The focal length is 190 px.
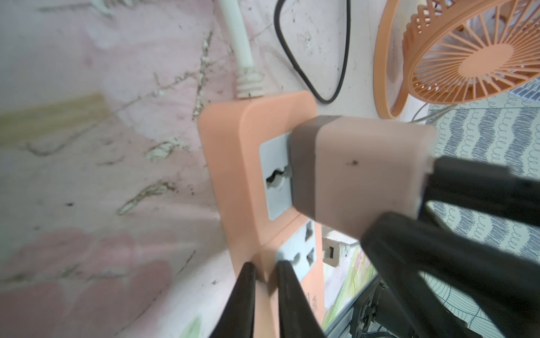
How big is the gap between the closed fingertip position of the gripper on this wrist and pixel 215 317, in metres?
0.047

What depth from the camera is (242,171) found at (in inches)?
2.81

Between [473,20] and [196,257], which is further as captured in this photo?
[473,20]

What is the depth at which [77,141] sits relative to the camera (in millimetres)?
59

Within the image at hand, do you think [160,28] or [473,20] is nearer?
[160,28]

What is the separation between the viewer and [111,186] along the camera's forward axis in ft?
0.220

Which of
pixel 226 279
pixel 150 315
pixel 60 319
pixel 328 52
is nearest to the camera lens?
pixel 60 319

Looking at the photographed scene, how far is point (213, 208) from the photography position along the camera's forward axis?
0.319ft

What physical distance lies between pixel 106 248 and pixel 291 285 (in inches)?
2.80

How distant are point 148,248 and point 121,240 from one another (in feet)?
0.035

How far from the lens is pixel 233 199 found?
83mm

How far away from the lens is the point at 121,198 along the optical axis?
0.070 m

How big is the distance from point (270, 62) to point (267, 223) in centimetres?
8.3

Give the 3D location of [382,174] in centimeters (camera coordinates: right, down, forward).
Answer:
(3.6, 0.3, 5.8)

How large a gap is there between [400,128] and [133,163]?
0.307ft

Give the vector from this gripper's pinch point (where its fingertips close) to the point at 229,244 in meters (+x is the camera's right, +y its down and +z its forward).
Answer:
(-0.020, -0.010, 0.007)

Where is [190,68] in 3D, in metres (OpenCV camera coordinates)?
(-0.031, -0.038, 0.079)

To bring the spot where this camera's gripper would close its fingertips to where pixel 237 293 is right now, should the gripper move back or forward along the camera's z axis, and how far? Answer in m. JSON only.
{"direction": "back", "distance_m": 0.022}

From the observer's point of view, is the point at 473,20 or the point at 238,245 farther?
the point at 473,20

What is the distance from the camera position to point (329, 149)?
0.223ft

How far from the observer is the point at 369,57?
0.199 metres

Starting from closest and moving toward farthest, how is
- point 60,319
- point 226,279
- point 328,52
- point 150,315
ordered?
point 60,319
point 150,315
point 226,279
point 328,52

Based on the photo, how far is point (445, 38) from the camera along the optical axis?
184mm

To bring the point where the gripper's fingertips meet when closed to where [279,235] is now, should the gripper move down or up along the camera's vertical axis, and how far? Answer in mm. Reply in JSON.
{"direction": "up", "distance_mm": 20}

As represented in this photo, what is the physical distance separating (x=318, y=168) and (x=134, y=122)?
0.230ft

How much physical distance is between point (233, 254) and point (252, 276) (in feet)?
0.078

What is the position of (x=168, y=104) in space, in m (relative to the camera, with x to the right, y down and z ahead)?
(-0.039, -0.022, 0.075)
